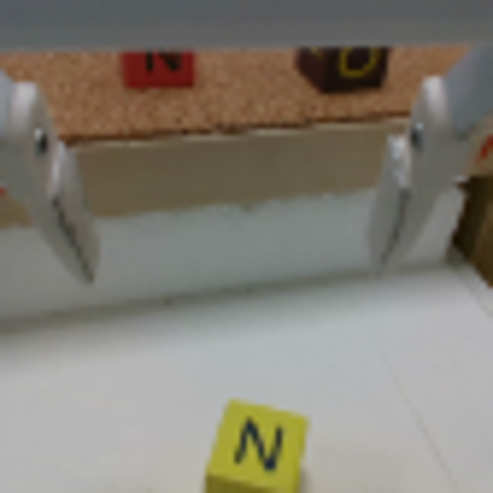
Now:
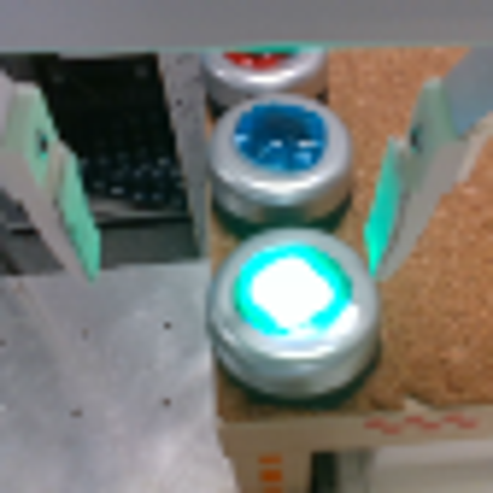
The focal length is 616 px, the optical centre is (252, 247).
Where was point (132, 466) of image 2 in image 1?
out of view
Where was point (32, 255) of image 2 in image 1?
out of view
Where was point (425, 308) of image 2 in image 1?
out of view
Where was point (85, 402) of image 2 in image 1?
out of view
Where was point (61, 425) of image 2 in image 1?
out of view
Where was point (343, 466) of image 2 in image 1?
out of view
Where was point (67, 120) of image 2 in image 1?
out of view
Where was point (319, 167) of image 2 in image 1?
out of view
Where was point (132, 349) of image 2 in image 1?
out of view
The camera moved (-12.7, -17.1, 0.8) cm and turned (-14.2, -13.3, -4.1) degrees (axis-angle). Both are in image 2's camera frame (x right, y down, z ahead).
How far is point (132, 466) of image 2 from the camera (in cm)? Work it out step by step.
Match in image 1: out of view, so can't triangulate
Depth by eye ≈ 67.8 cm
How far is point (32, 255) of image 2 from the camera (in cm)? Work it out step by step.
Match in image 1: out of view, so can't triangulate
Depth by eye ≈ 189.2 cm
